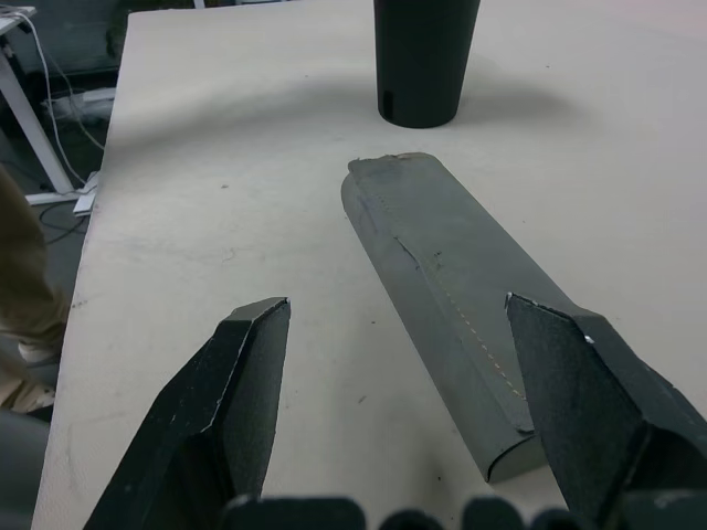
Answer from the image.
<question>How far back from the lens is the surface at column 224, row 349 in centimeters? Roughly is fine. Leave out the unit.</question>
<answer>7</answer>
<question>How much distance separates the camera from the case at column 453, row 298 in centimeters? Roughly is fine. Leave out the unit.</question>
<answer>12</answer>
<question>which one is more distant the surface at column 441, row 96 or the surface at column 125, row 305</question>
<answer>surface at column 441, row 96</answer>
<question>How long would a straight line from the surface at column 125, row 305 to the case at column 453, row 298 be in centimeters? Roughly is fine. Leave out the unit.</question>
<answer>12</answer>
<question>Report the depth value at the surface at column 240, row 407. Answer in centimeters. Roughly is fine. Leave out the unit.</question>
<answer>6</answer>
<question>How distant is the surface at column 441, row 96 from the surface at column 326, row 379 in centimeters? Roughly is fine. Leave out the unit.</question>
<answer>19</answer>
